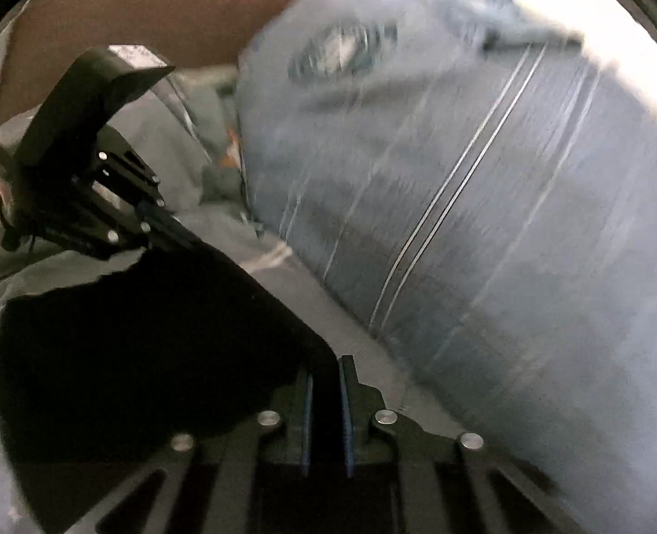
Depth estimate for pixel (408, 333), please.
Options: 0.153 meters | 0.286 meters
0.286 meters
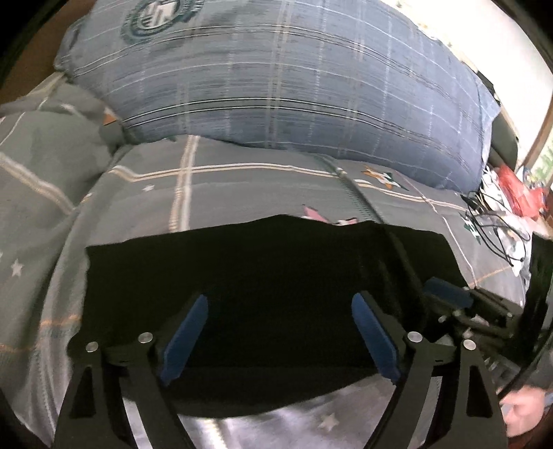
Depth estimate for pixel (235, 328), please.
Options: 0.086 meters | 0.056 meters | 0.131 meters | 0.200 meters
0.131 meters
